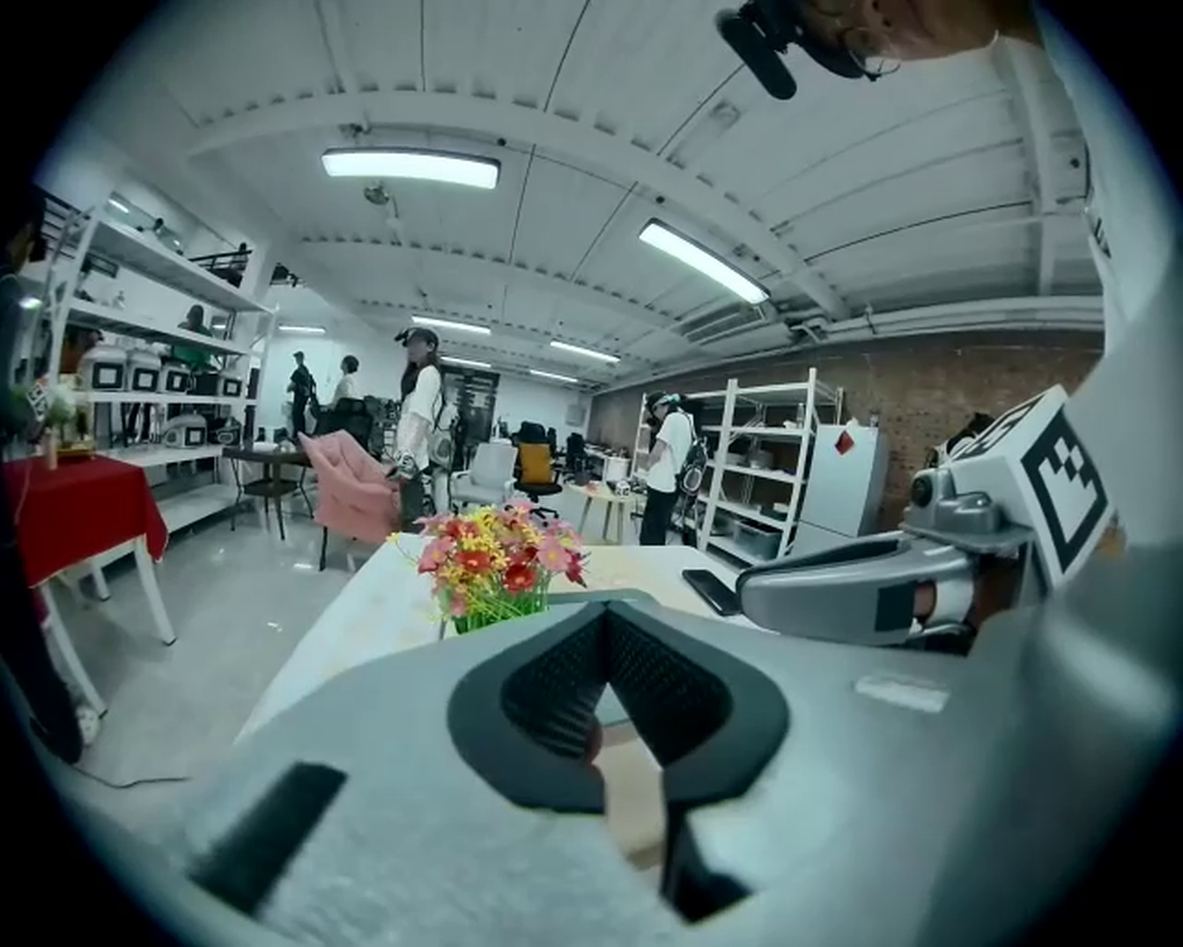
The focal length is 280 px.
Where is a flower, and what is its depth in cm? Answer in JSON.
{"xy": [494, 557], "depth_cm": 21.8}
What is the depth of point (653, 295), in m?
2.956
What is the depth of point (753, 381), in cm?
332.3
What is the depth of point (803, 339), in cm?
252.0
